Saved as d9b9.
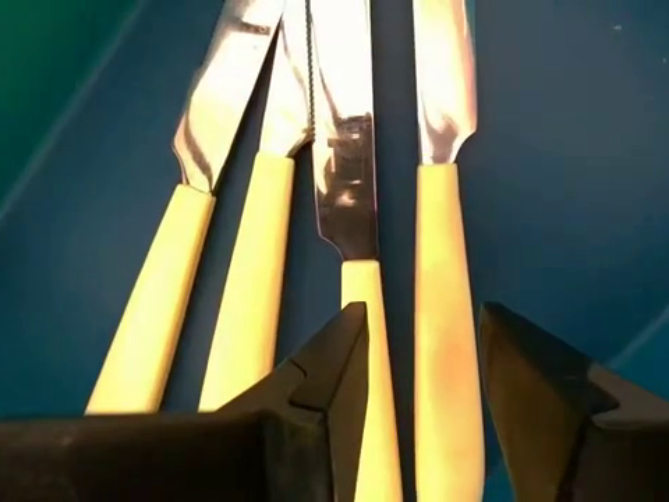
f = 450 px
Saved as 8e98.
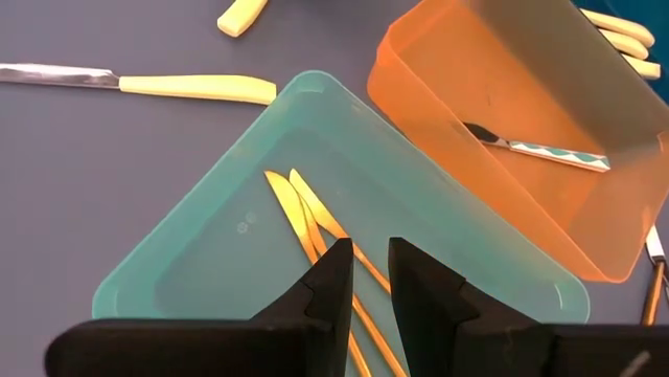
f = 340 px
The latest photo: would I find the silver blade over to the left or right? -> left
